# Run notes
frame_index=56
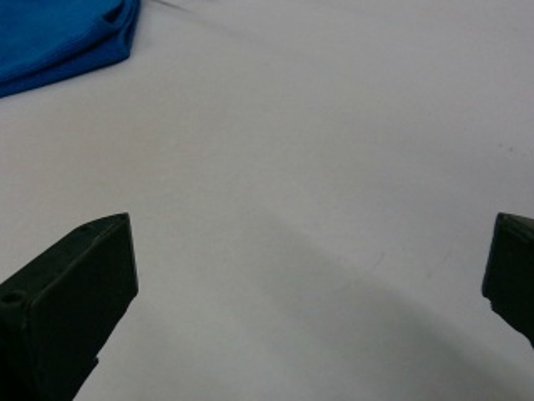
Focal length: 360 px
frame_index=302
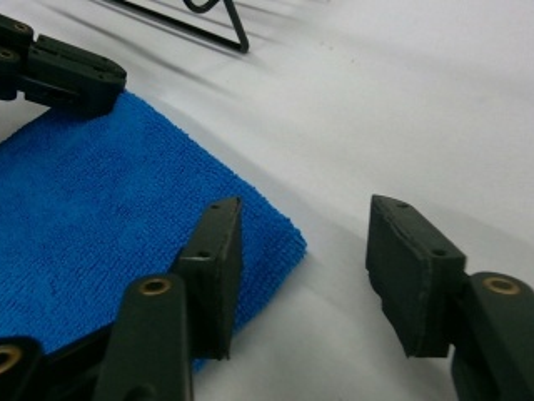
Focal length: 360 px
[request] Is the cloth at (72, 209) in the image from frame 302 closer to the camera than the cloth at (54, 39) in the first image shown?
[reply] Yes
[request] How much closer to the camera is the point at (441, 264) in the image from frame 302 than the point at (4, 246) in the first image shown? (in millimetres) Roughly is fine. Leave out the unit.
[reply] 128
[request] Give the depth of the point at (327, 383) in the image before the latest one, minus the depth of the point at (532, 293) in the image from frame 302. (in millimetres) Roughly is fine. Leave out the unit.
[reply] 60
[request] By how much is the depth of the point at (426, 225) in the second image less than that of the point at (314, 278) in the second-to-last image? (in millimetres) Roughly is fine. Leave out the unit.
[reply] 66
